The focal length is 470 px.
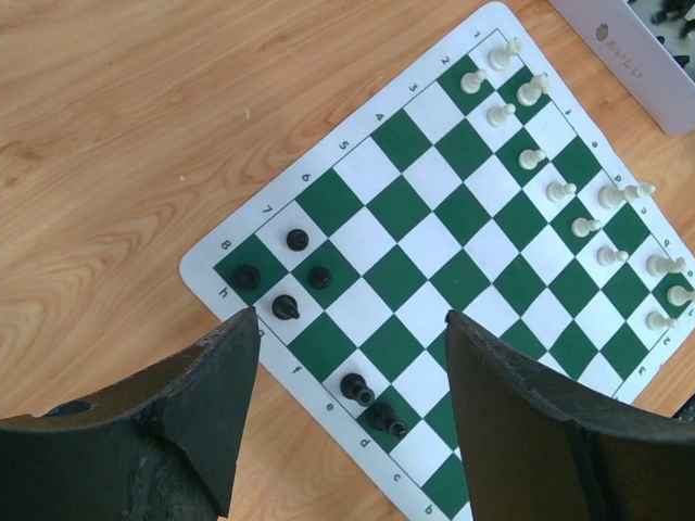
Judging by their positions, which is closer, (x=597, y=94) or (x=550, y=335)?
(x=550, y=335)

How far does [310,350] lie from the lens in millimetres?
335

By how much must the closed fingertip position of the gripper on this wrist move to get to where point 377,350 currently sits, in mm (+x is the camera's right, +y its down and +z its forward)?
(21, 47, 197)

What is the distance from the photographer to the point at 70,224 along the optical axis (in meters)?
0.305

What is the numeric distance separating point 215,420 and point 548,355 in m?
0.339

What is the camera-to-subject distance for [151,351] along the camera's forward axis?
0.312 metres

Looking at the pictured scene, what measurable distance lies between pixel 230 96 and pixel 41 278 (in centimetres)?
17.3

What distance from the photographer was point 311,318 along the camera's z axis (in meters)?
0.336

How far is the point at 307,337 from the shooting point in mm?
335

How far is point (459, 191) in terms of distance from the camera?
0.367 metres

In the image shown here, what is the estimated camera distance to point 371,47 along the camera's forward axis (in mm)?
358

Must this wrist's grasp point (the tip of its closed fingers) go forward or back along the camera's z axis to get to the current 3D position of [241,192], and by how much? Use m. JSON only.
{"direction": "forward", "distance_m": 0.181}

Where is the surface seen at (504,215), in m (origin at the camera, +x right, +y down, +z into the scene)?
(0.126, -0.036, 0.375)

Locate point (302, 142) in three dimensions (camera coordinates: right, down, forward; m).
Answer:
(-0.033, -0.085, 0.342)

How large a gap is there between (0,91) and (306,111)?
19.5 cm

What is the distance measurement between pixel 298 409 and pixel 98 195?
7.76 inches

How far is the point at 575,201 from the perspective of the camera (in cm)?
39.1

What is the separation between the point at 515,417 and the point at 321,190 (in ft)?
0.896

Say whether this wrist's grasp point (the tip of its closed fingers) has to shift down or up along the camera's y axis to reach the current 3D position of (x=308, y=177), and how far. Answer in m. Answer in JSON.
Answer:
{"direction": "up", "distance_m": 0.079}

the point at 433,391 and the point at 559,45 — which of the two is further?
the point at 559,45

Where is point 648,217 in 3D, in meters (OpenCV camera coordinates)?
(0.266, -0.038, 0.408)

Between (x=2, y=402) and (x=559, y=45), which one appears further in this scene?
(x=559, y=45)

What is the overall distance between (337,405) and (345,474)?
0.051 metres

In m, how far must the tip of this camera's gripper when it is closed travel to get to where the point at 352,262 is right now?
0.196

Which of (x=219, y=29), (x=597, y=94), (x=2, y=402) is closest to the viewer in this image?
(x=2, y=402)

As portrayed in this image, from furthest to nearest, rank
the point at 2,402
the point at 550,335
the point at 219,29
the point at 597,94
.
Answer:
the point at 597,94 → the point at 550,335 → the point at 219,29 → the point at 2,402

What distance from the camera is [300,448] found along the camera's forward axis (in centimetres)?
33.1
